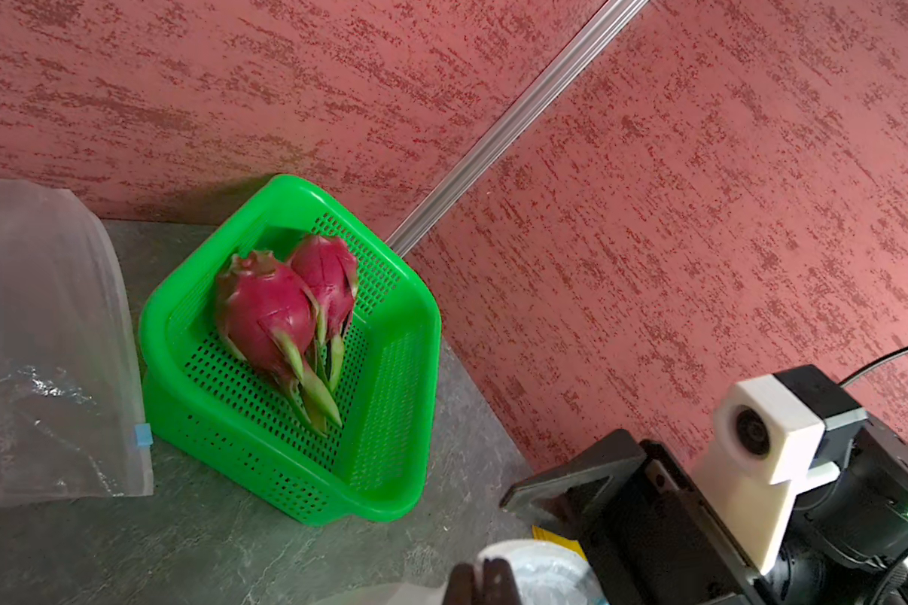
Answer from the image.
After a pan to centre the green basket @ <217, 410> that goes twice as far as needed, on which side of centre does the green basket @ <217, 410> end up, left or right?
right
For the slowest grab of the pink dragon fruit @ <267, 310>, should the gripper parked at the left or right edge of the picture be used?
right
